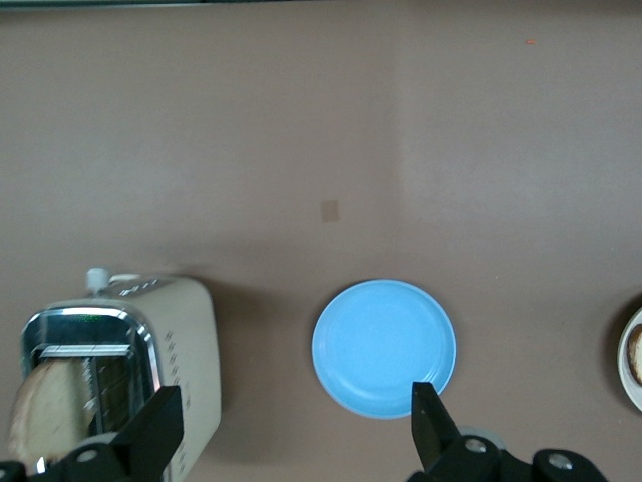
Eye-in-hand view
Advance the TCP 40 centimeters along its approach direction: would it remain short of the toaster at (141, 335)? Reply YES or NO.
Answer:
NO.
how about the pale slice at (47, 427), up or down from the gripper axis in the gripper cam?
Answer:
down
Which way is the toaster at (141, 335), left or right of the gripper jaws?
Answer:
left
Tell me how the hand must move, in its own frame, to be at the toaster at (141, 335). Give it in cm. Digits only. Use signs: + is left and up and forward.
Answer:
[17.6, -5.0, 22.7]
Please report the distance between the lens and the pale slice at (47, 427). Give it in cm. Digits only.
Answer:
38.6
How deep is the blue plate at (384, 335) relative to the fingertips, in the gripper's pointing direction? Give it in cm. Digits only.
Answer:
38.0
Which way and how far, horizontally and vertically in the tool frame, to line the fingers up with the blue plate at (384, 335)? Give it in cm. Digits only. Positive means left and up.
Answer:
[-9.5, -10.0]
